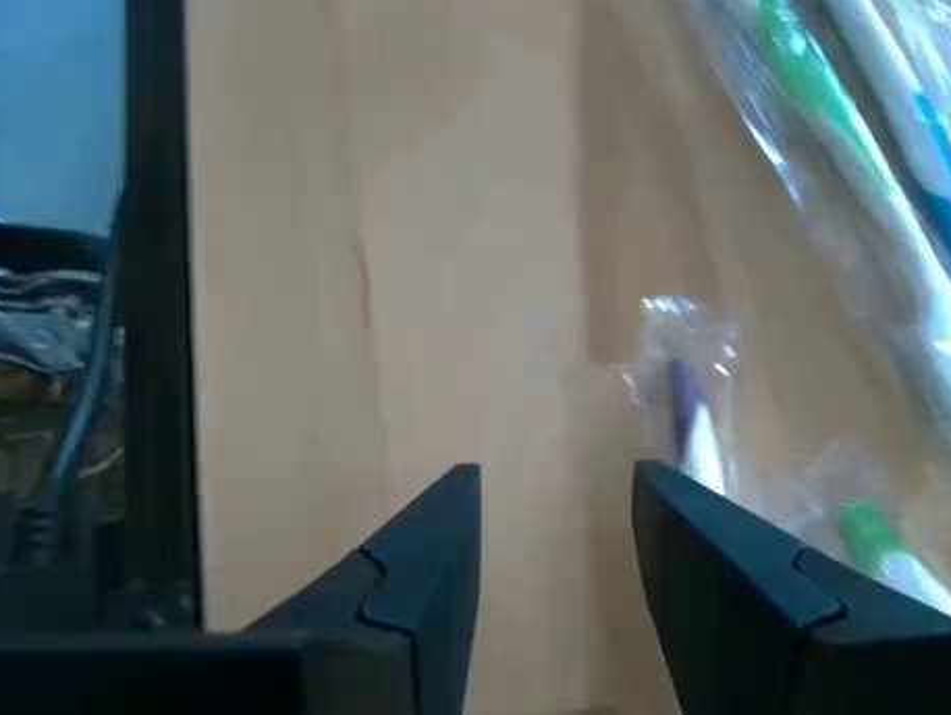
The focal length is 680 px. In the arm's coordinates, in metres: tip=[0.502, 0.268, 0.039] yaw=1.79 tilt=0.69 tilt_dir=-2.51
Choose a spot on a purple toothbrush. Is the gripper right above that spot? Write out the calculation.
Purple toothbrush: pixel (677, 402)
Where the gripper would land: (603, 497)
Error right in the image ≈ 0.016 m
Error up in the image ≈ 0.019 m
Image right, in the arm's axes = (cos(yaw), sin(yaw)) = (cos(1.79), sin(1.79)) = (-0.217, 0.976)
Image up, in the arm's axes = (-sin(yaw), cos(yaw)) = (-0.976, -0.217)
Move = error right * image right + error up * image up = 0.016 * (-0.217, 0.976) + 0.019 * (-0.976, -0.217) = (-0.022, 0.011) m
Target = tip + move = (0.502, 0.268) + (-0.022, 0.011) = (0.480, 0.279) m
Length of the move = sqrt((-0.022)^2 + 0.011^2) = 0.025 m
Lined up (within 0.02 m)? 0.025 >= 0.02, so no
